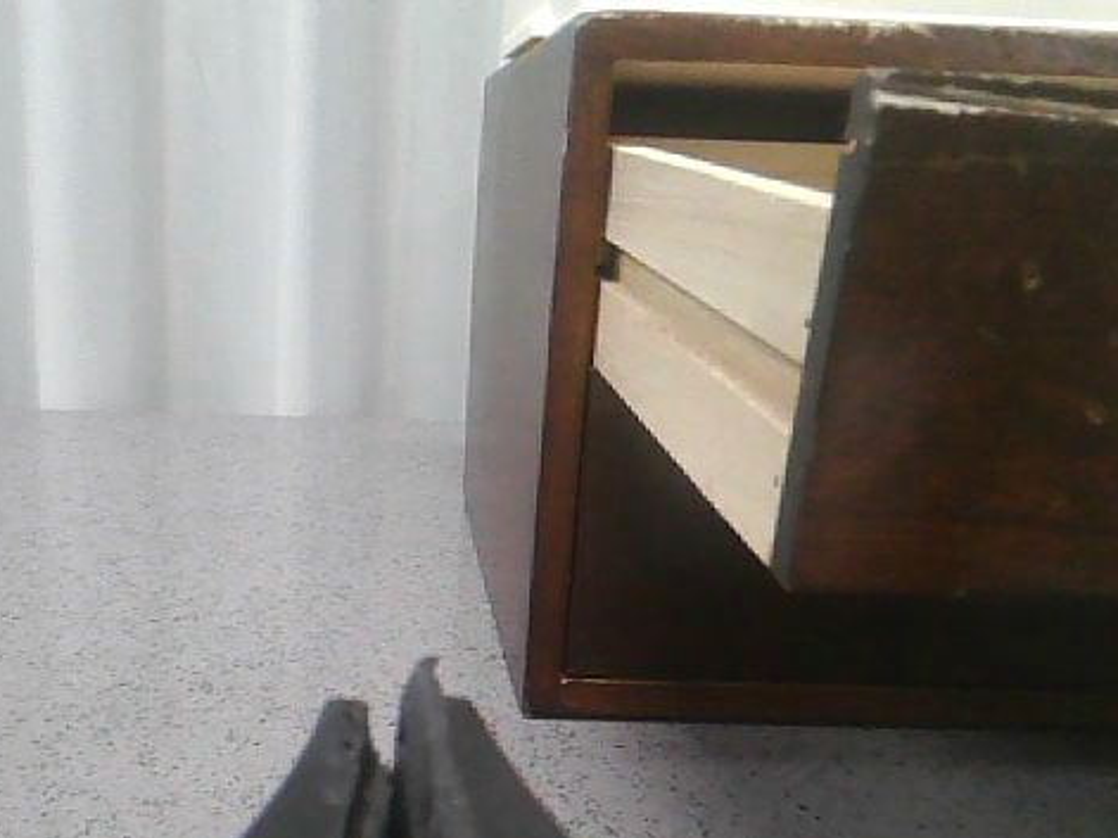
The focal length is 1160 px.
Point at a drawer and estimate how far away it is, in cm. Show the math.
Location: (884, 338)
Edges: (877, 74), (877, 592)
Size in the image = 592 - 74 = 518 px
Actual size: about 7.7 cm
Depth = focal length * actual size / size in the image = 1160 * 7.7 / 518 = 17.2 cm
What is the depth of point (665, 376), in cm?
26.7
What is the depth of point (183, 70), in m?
0.73
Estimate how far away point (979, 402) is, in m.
0.18
